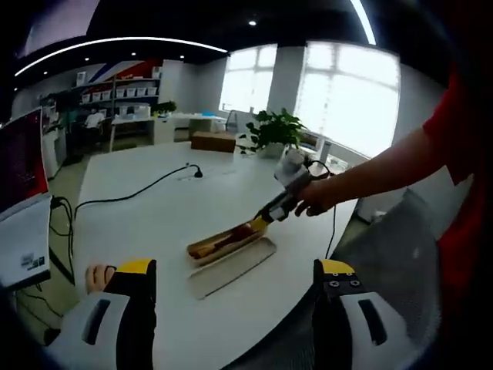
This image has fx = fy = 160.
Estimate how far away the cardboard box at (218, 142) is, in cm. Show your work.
True size: about 29.9 cm
Edges: (191, 141), (235, 143)
Apparent size = sqrt((235 - 191)^2 + (143 - 141)^2) = 44 px
Depth = focal length * true size / apparent size = 160 * 29.9 / 44 = 108.7 cm
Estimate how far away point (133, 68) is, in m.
3.468
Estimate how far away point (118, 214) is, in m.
0.392
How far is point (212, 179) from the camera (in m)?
0.694
